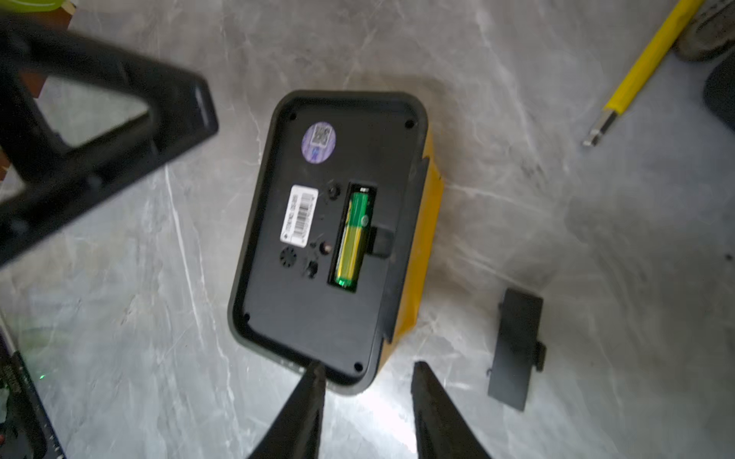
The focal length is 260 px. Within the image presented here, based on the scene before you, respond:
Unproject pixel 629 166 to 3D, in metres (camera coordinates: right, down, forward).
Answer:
(0.134, -0.029, 0.131)

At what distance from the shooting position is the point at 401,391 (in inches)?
6.21

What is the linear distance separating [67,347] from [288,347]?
0.32 metres

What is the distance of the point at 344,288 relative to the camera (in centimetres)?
14.0

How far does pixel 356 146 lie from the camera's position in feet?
0.48

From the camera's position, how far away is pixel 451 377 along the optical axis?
14.9 centimetres

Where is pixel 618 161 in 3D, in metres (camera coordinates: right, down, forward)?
(0.130, -0.032, 0.133)

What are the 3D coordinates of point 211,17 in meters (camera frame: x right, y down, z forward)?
(-0.156, -0.199, 0.259)

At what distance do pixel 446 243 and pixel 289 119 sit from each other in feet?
0.40

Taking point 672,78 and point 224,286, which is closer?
point 672,78

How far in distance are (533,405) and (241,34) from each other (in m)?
0.34

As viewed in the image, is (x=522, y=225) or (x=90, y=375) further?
(x=90, y=375)

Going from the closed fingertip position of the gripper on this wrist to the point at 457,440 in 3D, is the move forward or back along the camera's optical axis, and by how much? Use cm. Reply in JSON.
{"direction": "back", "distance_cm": 3.4}

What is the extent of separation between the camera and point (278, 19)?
22.6cm

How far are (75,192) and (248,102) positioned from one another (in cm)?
19.9

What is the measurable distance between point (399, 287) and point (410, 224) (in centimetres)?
2.9

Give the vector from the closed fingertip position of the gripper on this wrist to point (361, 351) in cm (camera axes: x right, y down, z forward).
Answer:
(-0.3, 0.7, 3.6)

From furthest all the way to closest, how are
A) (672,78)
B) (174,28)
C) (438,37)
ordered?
(174,28) > (438,37) > (672,78)

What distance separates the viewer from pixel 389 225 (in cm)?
13.4

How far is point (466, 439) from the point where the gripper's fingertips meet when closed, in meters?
0.04

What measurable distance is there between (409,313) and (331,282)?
0.149 feet

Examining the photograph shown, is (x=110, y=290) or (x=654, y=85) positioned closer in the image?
(x=654, y=85)

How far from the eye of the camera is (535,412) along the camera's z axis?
13.4cm

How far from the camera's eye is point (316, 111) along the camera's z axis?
15.8 cm

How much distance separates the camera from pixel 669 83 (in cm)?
12.9

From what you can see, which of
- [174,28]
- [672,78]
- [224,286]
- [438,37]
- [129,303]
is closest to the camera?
[672,78]

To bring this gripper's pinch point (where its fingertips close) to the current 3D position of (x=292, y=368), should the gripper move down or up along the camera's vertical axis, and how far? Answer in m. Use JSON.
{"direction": "down", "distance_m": 0.019}
